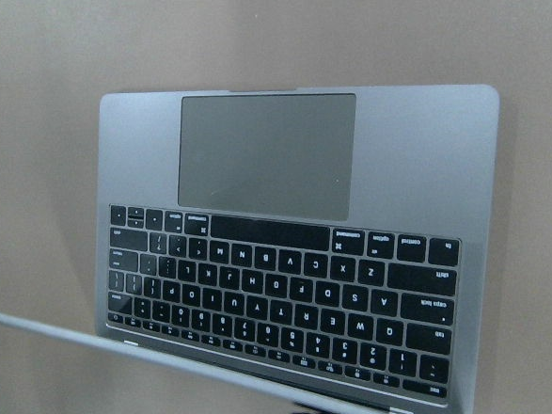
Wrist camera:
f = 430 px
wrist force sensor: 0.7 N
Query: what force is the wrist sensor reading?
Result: it's reading 0.7 N.
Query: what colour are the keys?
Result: the keys are black.
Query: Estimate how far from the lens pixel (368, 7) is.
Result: 28.7 centimeters
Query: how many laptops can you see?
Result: there's one laptop.
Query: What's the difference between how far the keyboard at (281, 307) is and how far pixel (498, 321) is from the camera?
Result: 4.6 centimeters
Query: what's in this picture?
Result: an open laptop seen from above and upside down, sitting on a plain brownish surface.
